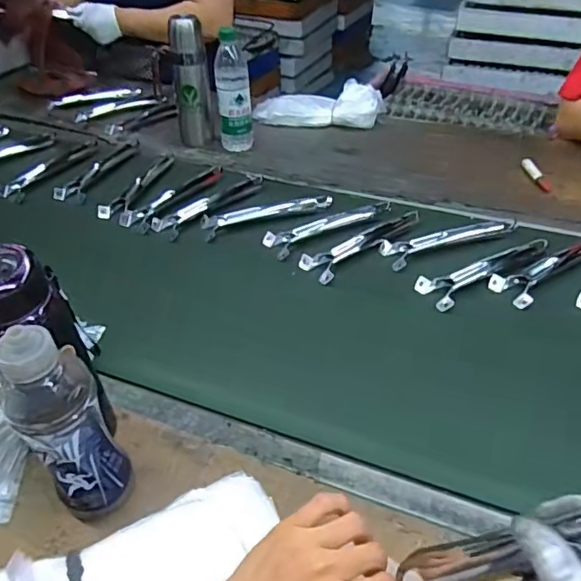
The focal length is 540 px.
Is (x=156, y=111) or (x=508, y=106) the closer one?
(x=156, y=111)

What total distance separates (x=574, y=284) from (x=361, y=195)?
362 millimetres

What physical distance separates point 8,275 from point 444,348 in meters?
0.544

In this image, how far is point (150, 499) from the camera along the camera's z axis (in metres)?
0.538

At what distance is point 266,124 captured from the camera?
114.5cm

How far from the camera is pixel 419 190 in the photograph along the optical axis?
95.0 cm

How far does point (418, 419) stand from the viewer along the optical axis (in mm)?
759

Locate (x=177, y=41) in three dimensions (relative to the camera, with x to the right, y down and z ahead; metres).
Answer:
(-0.208, -0.459, 1.000)

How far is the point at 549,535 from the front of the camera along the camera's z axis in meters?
0.286

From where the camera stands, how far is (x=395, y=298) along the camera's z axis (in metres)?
0.755

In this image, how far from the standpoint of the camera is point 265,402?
833 mm

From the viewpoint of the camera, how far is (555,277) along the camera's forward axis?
2.435 feet

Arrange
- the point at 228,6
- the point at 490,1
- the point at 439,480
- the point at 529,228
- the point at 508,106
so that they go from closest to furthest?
1. the point at 439,480
2. the point at 529,228
3. the point at 228,6
4. the point at 508,106
5. the point at 490,1

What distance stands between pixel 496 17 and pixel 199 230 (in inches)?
79.29

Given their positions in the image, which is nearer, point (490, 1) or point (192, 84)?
point (192, 84)

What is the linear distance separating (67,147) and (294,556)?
3.227 ft

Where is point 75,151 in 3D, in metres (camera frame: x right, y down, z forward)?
(-0.428, -0.277, 1.081)

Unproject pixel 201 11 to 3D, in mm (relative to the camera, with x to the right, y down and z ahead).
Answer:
(-210, -653, 1271)

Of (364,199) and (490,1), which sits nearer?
(364,199)

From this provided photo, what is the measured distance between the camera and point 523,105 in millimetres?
1500

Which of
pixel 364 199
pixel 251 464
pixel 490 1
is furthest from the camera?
pixel 490 1

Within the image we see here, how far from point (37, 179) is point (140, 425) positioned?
59.1 cm

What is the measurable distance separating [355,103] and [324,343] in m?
0.607
